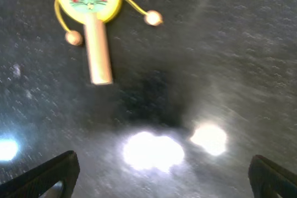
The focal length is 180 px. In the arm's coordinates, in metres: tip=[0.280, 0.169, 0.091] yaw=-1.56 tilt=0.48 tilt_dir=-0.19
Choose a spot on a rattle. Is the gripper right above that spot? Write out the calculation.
Rattle: at (96, 41)
Where the gripper would land: (163, 120)
Error right in the image: about -0.055 m
Error up in the image: about 0.073 m
Image right, in the arm's axes = (cos(yaw), sin(yaw)) = (cos(-1.56), sin(-1.56)) = (0.011, -1.000)
Image up, in the arm's axes = (-sin(yaw), cos(yaw)) = (1.000, 0.011)
Move = error right * image right + error up * image up = -0.055 * (0.011, -1.000) + 0.073 * (1.000, 0.011) = (0.072, 0.056) m
Goal = tip + move = (0.280, 0.169) + (0.072, 0.056) = (0.352, 0.225) m
Length of the move = sqrt(0.072^2 + 0.056^2) = 0.091 m
Lined up (within 0.02 m)? 0.091 >= 0.02, so no
